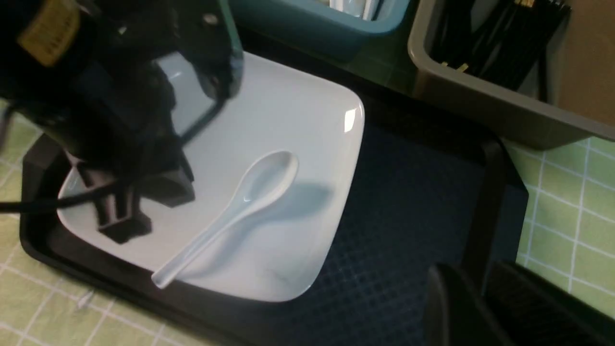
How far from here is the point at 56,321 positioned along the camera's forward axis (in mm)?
351

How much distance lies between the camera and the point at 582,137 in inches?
16.50

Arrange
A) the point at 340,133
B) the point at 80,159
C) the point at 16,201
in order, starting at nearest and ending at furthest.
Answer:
the point at 80,159 < the point at 16,201 < the point at 340,133

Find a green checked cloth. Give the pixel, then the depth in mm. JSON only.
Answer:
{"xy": [567, 216], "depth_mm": 450}

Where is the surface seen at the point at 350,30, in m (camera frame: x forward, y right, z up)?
(0.406, 0.032, 0.140)

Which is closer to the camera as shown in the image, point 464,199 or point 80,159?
point 80,159

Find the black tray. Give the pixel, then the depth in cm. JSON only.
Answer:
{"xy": [408, 216], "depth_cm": 42.4}

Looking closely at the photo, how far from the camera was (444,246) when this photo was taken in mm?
416

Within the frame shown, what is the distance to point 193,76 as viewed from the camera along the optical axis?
0.451 metres

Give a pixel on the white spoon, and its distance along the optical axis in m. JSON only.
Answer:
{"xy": [249, 191], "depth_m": 0.409}

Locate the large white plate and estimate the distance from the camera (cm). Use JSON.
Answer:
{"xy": [289, 110], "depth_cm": 44.6}

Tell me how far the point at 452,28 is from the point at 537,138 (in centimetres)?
16.8

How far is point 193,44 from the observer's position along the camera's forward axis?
0.226 metres

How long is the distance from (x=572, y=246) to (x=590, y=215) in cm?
4.5

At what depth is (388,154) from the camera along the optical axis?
44.8 centimetres

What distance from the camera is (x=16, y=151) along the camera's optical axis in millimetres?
401

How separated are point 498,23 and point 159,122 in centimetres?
44.7

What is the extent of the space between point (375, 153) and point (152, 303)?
25.0 centimetres

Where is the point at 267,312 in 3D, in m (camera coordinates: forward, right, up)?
(0.369, -0.041, -0.111)

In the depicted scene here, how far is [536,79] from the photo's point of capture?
0.514 meters
